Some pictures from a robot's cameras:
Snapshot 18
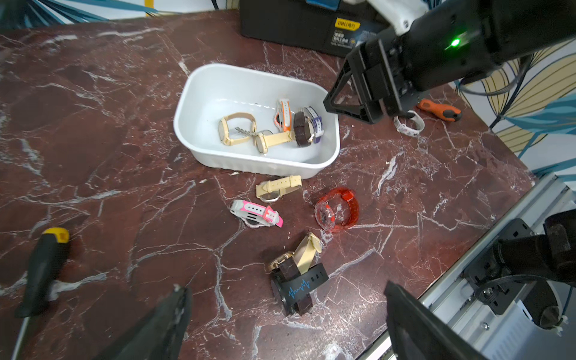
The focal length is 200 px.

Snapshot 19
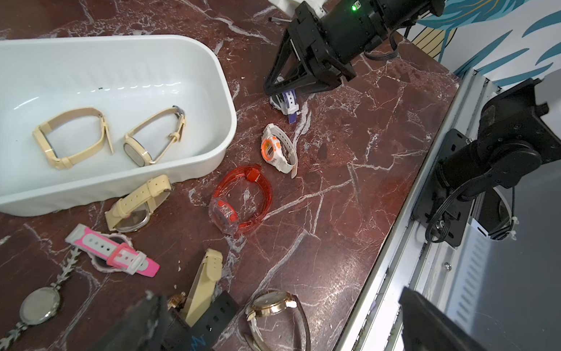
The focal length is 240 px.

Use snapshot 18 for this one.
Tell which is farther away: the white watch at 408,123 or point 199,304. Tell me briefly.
The white watch at 408,123 is further.
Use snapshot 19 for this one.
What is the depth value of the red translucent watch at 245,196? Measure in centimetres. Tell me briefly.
Depth: 30.1 centimetres.
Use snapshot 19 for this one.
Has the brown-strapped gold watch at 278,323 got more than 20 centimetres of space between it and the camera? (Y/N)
Y
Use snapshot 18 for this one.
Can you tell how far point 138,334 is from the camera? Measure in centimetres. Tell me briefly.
Its depth is about 6.5 centimetres.
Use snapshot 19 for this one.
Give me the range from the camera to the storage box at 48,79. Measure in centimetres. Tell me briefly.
I'd say 27.8 centimetres.
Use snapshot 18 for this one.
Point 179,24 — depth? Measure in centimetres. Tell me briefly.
Close to 45.2 centimetres.
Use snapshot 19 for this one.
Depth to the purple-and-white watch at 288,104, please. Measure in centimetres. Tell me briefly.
Roughly 34.6 centimetres from the viewpoint.
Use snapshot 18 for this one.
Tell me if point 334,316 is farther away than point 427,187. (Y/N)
N
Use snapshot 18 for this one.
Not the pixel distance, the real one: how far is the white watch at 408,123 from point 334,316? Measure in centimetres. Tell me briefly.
41.7 centimetres
